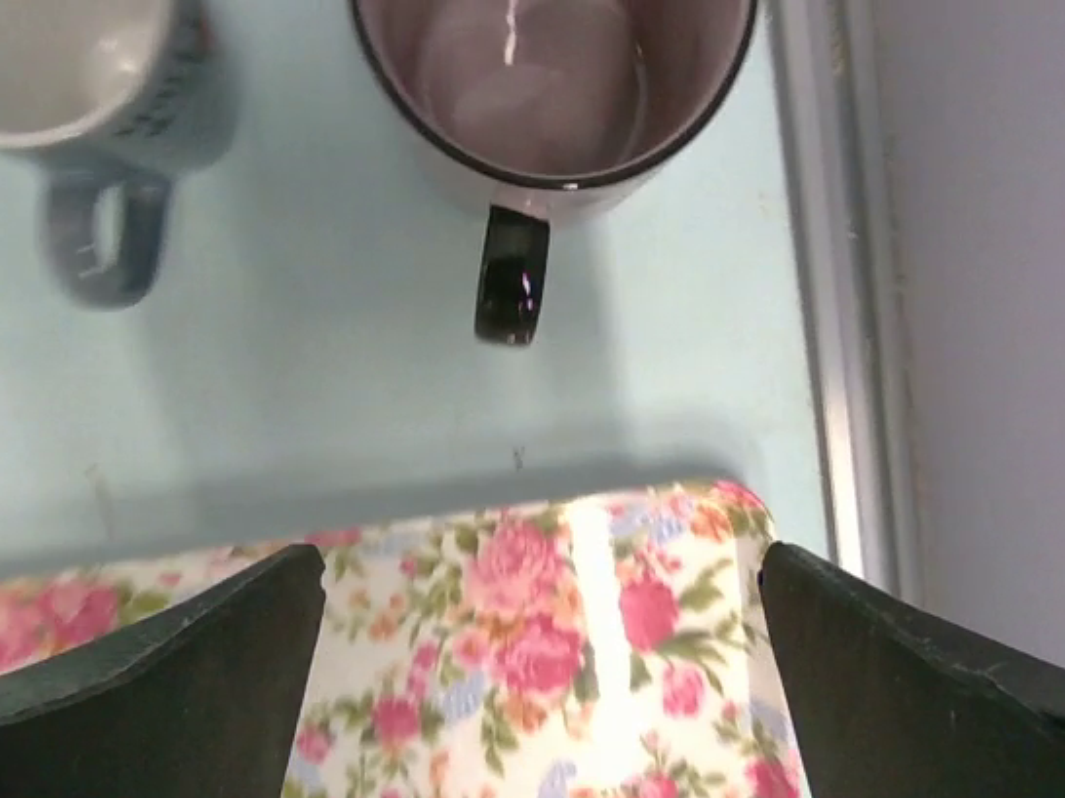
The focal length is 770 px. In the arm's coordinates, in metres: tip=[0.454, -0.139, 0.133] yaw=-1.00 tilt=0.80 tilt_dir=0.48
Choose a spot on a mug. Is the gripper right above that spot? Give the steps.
Mug: pixel (133, 102)
Spot straight below the gripper: (517, 494)
Error right in the image ≈ -0.083 m
Error up in the image ≈ 0.093 m
Image right, in the arm's axes = (cos(yaw), sin(yaw)) = (cos(-1.00), sin(-1.00)) = (0.540, -0.841)
Image up, in the arm's axes = (-sin(yaw), cos(yaw)) = (0.841, 0.540)
Move = error right × image right + error up × image up = -0.083 × (0.540, -0.841) + 0.093 × (0.841, 0.540) = (0.033, 0.120) m
Target = tip + move = (0.454, -0.139) + (0.033, 0.120) = (0.487, -0.019) m
Length of the move = √(0.033² + 0.120²) = 0.124 m
Lined up (within 0.02 m)? 0.124 ≥ 0.02, so no
